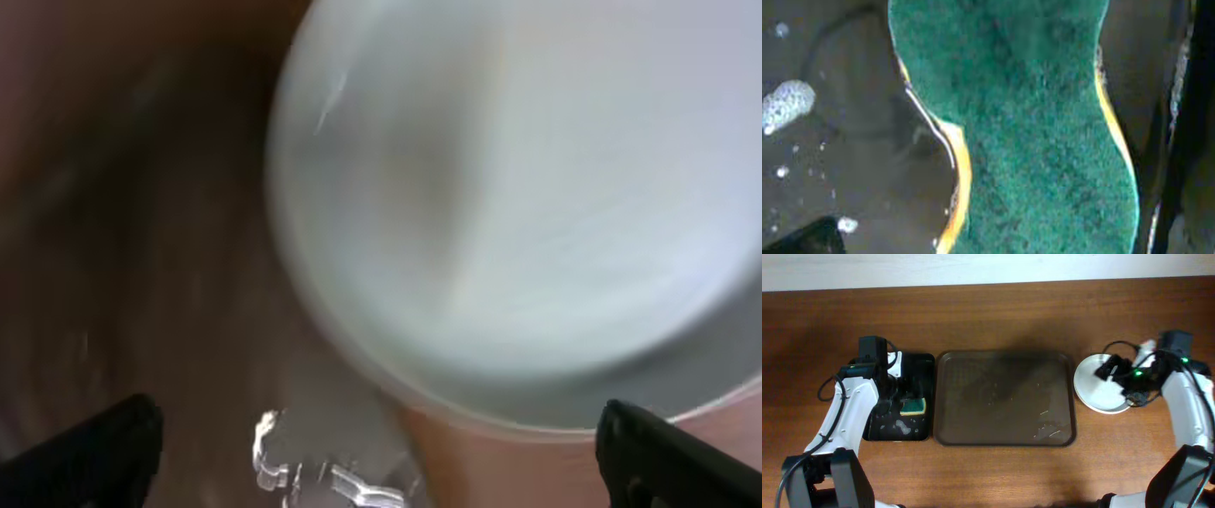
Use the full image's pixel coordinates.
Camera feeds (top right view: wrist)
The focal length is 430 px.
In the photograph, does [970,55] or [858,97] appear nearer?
[970,55]

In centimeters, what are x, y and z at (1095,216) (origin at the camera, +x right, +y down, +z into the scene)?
(3.6, 3.0, 14.3)

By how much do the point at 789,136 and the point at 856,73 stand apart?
1.33 inches

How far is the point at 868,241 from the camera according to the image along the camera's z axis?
0.18 m

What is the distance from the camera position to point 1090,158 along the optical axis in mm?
138

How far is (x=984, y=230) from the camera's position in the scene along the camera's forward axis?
0.15m

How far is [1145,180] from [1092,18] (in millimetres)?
79

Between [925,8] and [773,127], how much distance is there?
0.08 meters

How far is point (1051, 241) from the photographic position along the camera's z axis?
0.15 m

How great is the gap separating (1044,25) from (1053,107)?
0.084 ft

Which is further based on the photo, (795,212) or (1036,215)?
(795,212)

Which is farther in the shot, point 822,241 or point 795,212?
point 795,212

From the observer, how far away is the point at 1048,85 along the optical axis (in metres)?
0.13

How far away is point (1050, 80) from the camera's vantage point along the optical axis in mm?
131

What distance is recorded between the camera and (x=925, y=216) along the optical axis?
6.97 inches

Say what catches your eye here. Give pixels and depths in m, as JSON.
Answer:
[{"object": "wavy green-and-yellow sponge", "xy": [1018, 112], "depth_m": 0.135}]

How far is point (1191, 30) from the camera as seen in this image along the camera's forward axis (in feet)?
0.50

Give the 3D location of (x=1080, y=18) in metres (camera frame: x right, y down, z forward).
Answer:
(0.028, -0.033, 0.125)
